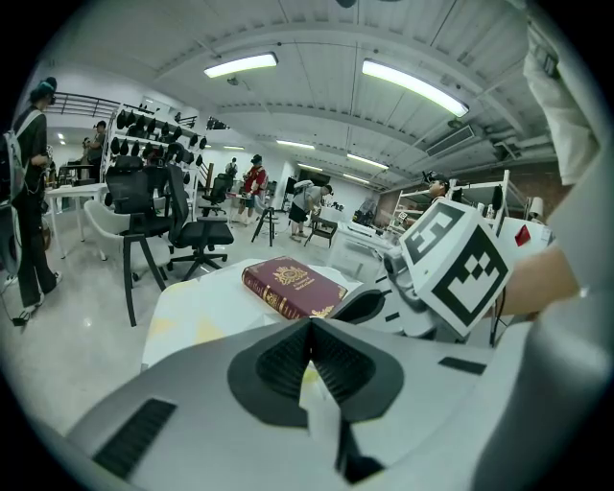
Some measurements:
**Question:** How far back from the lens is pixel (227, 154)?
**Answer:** 4.48 m

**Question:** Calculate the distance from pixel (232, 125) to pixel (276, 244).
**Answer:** 4.04 m

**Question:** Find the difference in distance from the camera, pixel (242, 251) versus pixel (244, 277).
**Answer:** 1.68 m

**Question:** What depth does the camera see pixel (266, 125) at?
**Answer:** 3.38 m

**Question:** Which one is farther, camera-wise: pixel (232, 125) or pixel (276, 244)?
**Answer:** pixel (232, 125)

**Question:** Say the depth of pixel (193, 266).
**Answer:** 1.12 m

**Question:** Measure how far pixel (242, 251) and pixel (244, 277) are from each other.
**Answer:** 1.85 m

